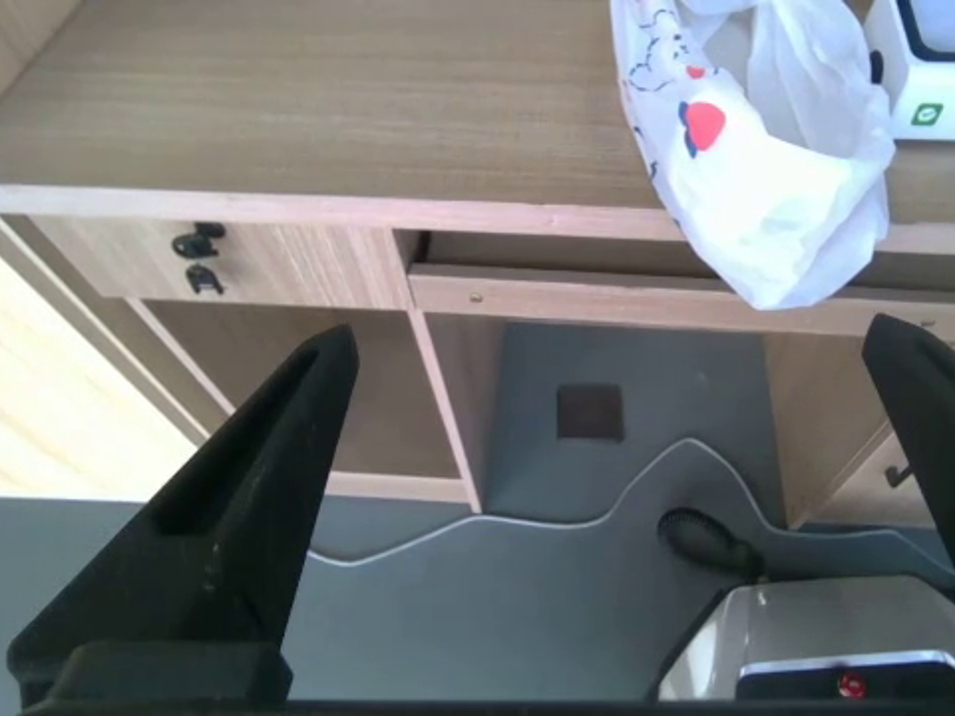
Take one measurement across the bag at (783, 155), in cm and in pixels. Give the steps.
True span: about 15.5 cm
Edge pixels: (643, 155), (894, 155)
Apparent span = 894 - 643 = 251 px
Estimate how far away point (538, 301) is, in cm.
55.7
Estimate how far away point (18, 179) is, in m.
0.460
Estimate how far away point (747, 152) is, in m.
0.332
